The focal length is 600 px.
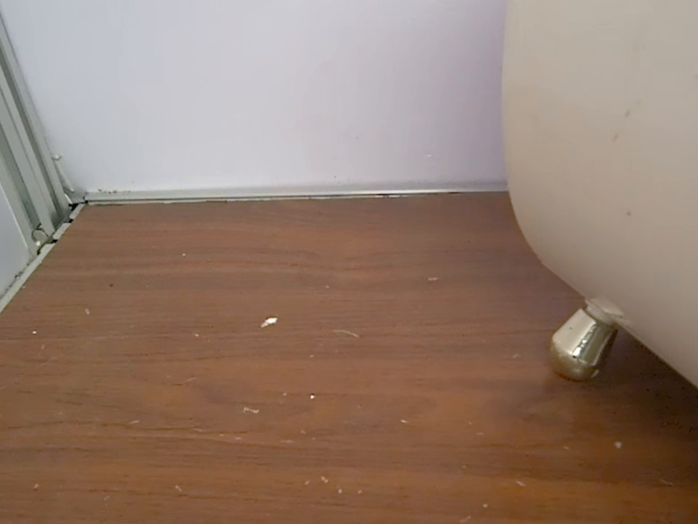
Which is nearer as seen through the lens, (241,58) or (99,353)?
(99,353)

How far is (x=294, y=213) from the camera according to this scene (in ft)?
1.412

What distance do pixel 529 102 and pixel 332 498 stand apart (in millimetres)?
151

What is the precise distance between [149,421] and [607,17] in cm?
22.8

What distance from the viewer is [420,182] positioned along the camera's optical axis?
0.461m

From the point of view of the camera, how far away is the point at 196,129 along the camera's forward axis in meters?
0.472

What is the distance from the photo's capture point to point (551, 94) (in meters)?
0.203

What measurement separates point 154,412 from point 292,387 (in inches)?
2.61

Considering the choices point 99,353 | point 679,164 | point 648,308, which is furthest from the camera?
point 99,353

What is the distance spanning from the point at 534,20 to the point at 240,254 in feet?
0.766

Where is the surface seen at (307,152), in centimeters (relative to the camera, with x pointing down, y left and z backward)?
(-7.1, 3.1, -47.1)

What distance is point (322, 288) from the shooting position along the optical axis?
1.163 feet

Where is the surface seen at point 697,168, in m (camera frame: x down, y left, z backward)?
(-0.020, -0.087, -0.159)

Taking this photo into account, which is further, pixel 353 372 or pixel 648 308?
pixel 353 372

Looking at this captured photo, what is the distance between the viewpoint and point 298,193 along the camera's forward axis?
17.92 inches

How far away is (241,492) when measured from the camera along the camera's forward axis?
9.23 inches

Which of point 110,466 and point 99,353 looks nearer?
point 110,466

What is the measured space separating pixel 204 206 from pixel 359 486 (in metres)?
0.269

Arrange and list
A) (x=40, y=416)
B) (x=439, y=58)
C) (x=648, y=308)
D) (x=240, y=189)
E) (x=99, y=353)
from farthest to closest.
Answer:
(x=240, y=189)
(x=439, y=58)
(x=99, y=353)
(x=40, y=416)
(x=648, y=308)

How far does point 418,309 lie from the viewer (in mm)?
331

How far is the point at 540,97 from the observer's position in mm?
208

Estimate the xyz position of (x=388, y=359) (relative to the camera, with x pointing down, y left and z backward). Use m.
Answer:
(0.047, -0.020, -0.298)

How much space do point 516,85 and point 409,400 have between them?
5.08 inches
